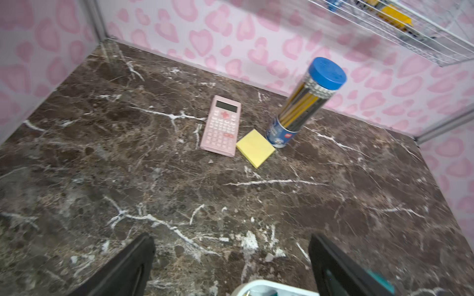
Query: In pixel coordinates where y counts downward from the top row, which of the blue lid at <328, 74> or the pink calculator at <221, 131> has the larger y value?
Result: The pink calculator.
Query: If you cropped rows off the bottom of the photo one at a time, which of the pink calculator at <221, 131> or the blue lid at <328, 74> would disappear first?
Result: The pink calculator.
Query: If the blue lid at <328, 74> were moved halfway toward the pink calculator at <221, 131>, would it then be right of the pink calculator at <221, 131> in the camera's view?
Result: Yes.
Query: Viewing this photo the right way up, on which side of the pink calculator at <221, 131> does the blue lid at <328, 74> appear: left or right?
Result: Right.
